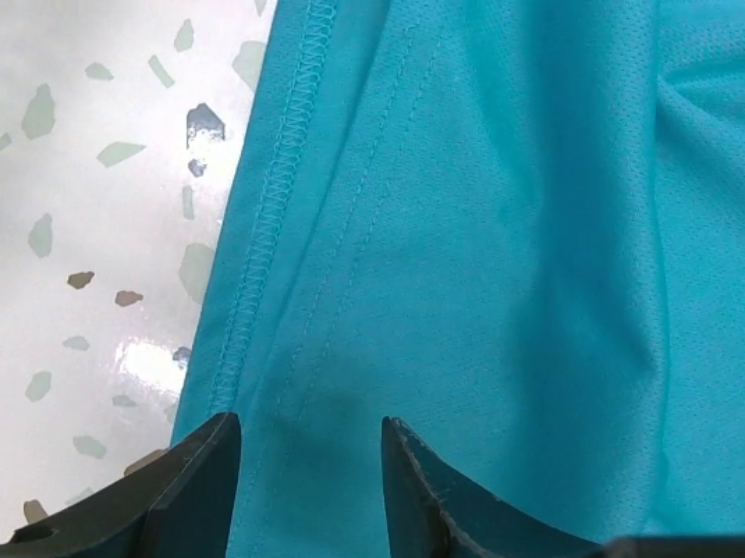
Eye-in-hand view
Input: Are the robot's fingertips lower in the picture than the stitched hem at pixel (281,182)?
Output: Yes
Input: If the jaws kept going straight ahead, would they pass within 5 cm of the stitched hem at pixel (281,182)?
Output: Yes
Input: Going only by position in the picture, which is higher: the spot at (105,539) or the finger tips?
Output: The finger tips
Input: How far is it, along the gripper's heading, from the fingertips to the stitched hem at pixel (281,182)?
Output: 6.3 cm
